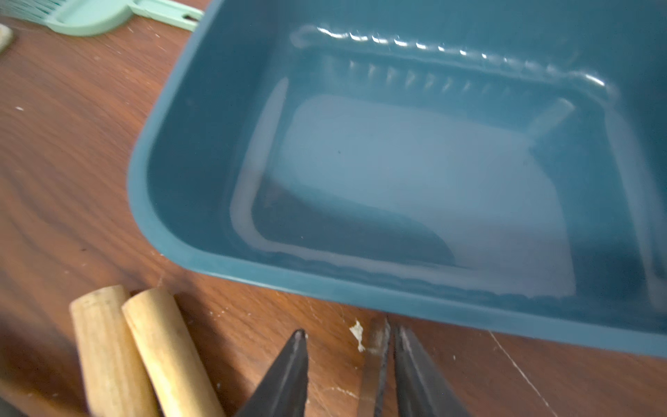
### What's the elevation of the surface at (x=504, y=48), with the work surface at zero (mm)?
23 millimeters

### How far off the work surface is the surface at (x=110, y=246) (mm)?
0 millimeters

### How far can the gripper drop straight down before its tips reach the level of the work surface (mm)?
60 millimeters

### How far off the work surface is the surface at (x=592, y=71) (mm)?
21 millimeters

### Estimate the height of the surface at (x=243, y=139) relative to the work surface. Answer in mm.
25 millimeters

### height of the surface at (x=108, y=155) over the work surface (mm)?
0 millimeters

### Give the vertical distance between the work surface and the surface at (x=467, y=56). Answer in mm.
16 millimeters

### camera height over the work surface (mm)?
167 millimeters

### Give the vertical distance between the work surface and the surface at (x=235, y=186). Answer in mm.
18 millimeters

